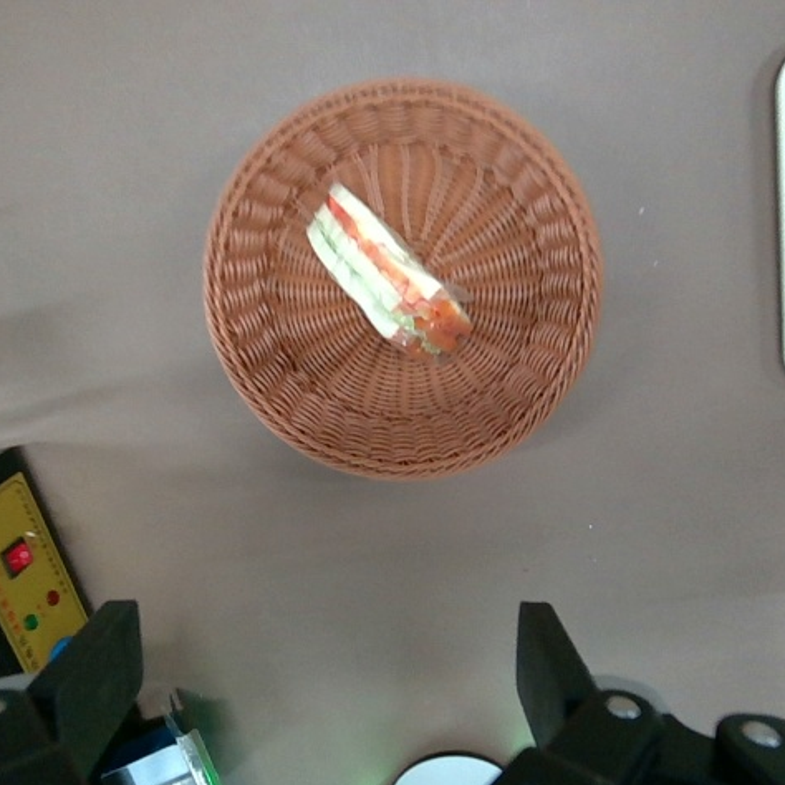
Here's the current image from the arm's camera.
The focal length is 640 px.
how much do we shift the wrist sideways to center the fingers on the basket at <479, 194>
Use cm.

right by 8.8 centimetres

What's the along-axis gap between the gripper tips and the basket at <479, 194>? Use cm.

35.7 centimetres

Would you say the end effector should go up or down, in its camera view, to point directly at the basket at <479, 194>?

up

